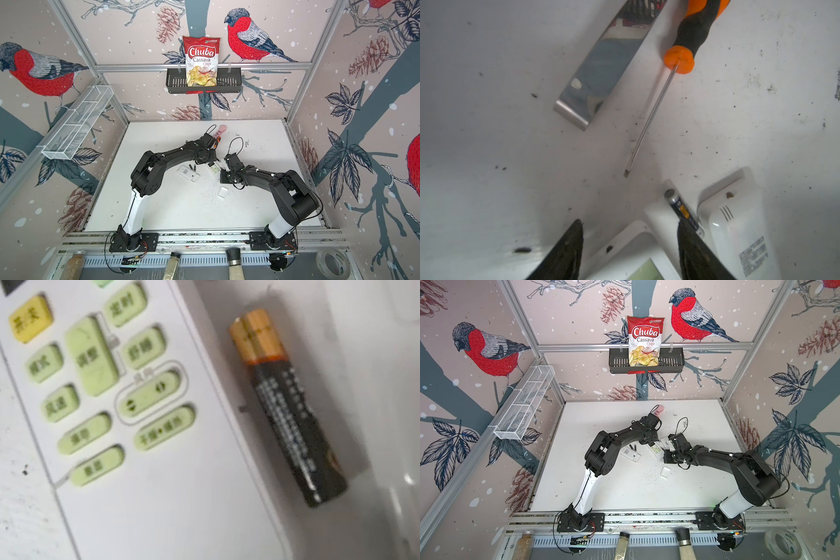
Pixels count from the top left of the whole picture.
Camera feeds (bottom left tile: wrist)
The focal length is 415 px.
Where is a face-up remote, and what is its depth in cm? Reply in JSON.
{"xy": [102, 367], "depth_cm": 9.8}
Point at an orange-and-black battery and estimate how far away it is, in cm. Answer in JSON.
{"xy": [289, 411], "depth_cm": 9.2}
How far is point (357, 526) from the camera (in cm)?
9.6
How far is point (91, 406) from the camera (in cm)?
10.1
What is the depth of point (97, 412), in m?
0.100
